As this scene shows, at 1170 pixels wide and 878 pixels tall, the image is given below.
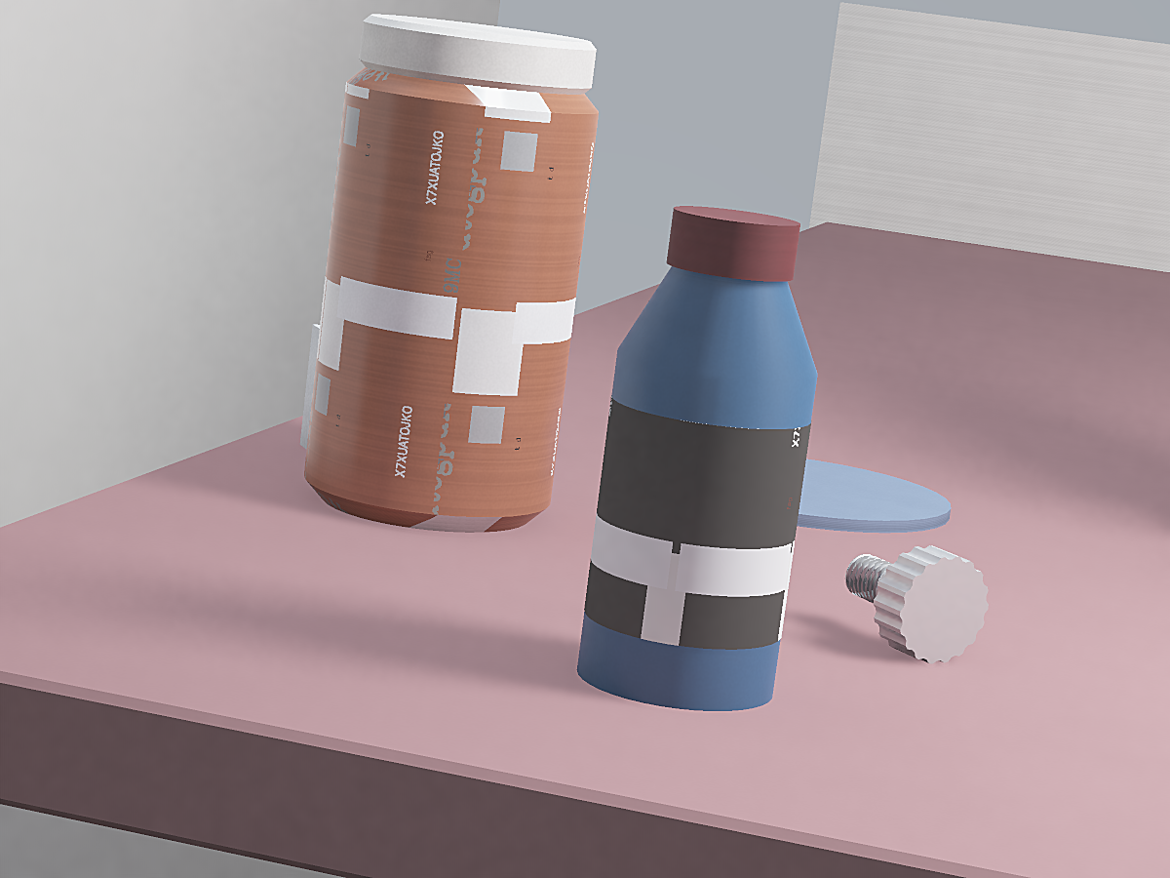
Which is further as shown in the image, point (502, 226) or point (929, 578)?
point (502, 226)

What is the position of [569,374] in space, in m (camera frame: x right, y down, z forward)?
(-0.006, -0.026, 1.117)

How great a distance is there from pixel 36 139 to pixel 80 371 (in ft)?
0.46

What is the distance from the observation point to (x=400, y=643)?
0.67 m

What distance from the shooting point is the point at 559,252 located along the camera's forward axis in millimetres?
792

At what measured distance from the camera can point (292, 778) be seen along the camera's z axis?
23.10 inches

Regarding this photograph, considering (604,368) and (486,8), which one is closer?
(604,368)

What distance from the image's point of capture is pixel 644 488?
2.088ft

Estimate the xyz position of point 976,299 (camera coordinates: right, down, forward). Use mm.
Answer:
(223, -79, 1571)

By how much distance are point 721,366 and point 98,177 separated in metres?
0.82

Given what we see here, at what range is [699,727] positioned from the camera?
24.73 inches

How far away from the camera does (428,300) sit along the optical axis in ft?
2.56

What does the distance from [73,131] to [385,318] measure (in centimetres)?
61.1

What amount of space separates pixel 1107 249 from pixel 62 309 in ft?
2.67

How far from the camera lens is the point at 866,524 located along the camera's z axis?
87.2 centimetres

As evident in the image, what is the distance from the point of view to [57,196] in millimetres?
1345

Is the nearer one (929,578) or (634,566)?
(634,566)
